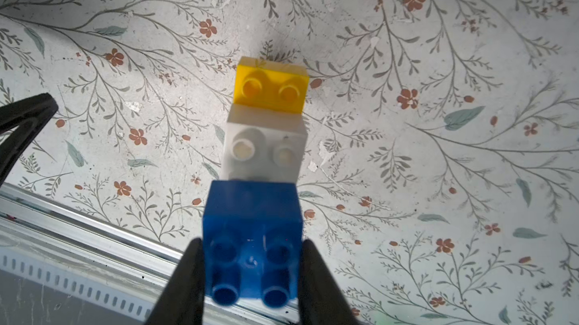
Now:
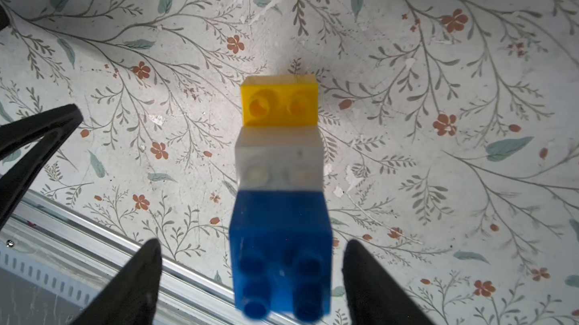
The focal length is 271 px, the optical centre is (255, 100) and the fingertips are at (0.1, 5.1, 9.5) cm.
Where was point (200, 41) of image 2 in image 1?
[173, 26]
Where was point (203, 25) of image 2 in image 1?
[175, 10]
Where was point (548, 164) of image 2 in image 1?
[497, 130]
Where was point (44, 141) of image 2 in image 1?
[18, 132]
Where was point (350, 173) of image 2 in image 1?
[323, 149]
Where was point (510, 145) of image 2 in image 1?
[465, 114]
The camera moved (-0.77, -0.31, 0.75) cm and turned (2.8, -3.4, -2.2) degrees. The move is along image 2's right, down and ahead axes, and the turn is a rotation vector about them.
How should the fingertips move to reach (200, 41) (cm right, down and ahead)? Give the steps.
Same point in image 1: (173, 26)
Lens distortion: small
With the camera's turn undone = (173, 26) rotated by (-2.8, 3.4, 2.2) degrees = (194, 38)
Shift in x = 194 − 200 = -6 px, too small to triangulate
Depth ≈ 22.7 cm
Right of the camera ≈ -4.6 cm
Down from the camera ≈ -4.6 cm
From the fingertips = (right, down, depth) − fingertips = (-4.6, -4.6, 22.7) − (0.1, 5.1, 9.5) = (-4.7, -9.7, 13.2) cm
Between the fingers? no
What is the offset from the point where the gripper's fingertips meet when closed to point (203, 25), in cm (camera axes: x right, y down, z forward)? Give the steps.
Same point in image 1: (175, 10)
Lens distortion: small
With the camera's turn undone = (175, 10) rotated by (-2.8, 3.4, 2.2) degrees = (196, 23)
Shift in x = 196 − 203 = -7 px, too small to triangulate
Depth ≈ 22.3 cm
Right of the camera ≈ -4.2 cm
Down from the camera ≈ -5.8 cm
From the fingertips = (right, down, depth) − fingertips = (-4.2, -5.8, 22.3) − (0.1, 5.1, 9.5) = (-4.3, -10.9, 12.8) cm
Between the fingers? no
